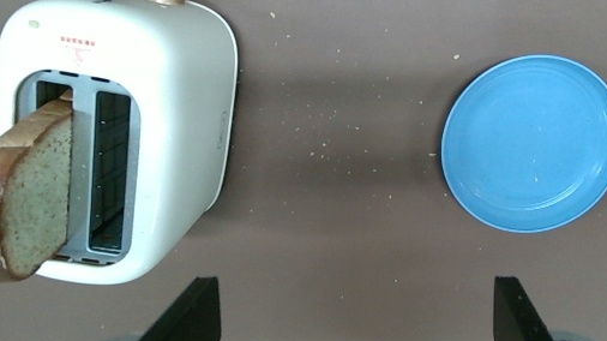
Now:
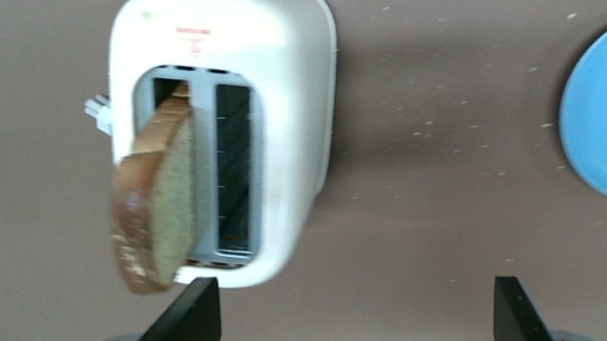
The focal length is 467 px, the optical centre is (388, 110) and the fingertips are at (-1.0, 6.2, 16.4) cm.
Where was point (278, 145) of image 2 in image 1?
[154, 152]
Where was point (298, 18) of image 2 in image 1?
[186, 39]
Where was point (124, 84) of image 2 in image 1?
[7, 84]
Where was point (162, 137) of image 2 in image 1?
[33, 134]
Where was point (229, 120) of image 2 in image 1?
[116, 126]
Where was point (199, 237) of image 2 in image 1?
[72, 233]
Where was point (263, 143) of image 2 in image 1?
[138, 148]
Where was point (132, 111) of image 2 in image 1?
[14, 109]
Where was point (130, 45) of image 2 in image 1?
[15, 48]
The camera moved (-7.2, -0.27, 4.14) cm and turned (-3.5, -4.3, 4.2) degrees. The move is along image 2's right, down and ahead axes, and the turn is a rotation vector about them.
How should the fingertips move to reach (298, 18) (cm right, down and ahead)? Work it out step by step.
Match in image 1: (186, 39)
Lens distortion: small
Corrected for the turn = (186, 39) rotated by (3.5, 4.3, -4.2) degrees = (219, 26)
Disparity in x = 219 - 298 = -79 px
Pixels from centre = 219 - 388 = -169 px
Depth = (focal length × move right - pixels from centre × move ahead) / disparity = (467 × (-7.2) - (-169) × 4.14) / (-79) = (-3362.4 - (-699.66)) / (-79) = -2662.74 / (-79) = 33.7 cm
Right of the camera = (x - centre x) × depth / focal length = (298 - 388) × 33.7 / 467 = -6.5 cm
Down from the camera = (y - centre y) × depth / focal length = (18 - 110) × 33.7 / 467 = -6.6 cm
Offset = (right, down, depth) - fingertips = (-6.5, -6.6, 33.7) - (-1.0, 6.2, 16.4) = (-5.5, -12.8, 17.3) cm
Between the fingers? no
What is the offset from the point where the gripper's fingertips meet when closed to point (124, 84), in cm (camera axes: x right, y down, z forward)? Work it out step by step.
Match in image 1: (7, 84)
Lens distortion: small
Corrected for the turn = (7, 84) rotated by (3.5, 4.3, -4.2) degrees = (59, 83)
Disparity in x = 59 - 124 = -65 px
Pixels from centre = 59 - 388 = -329 px
Depth = (focal length × move right - pixels from centre × move ahead) / disparity = (467 × (-7.2) - (-329) × 4.14) / (-65) = (-3362.4 - (-1362.06)) / (-65) = -2000.34 / (-65) = 30.8 cm
Right of the camera ≈ -17.6 cm
Down from the camera ≈ -1.7 cm
Offset = (right, down, depth) - fingertips = (-17.6, -1.7, 30.8) - (-1.0, 6.2, 16.4) = (-16.6, -7.9, 14.4) cm
Between the fingers? no
